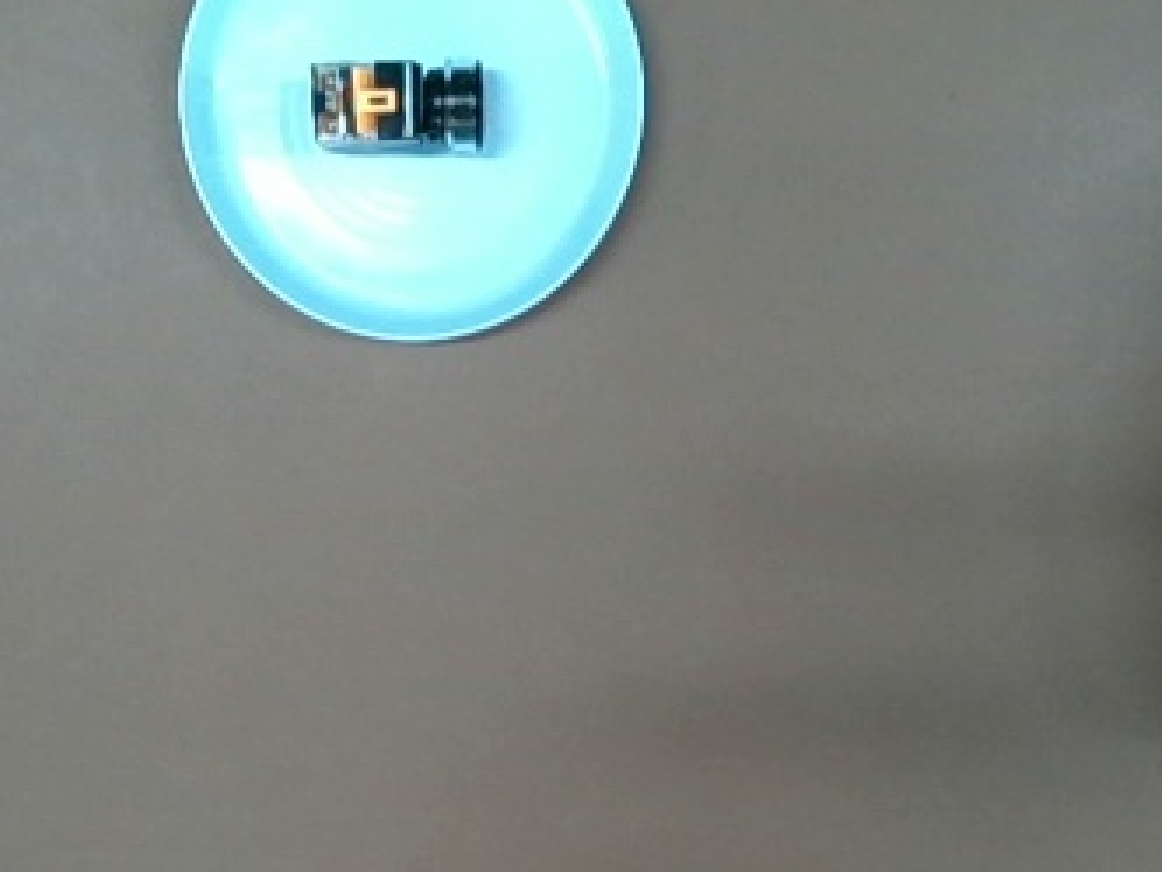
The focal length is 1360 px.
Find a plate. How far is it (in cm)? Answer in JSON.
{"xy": [243, 194], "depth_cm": 55.8}
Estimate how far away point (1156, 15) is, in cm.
54.2
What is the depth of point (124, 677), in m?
0.61
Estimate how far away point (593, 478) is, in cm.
58.8
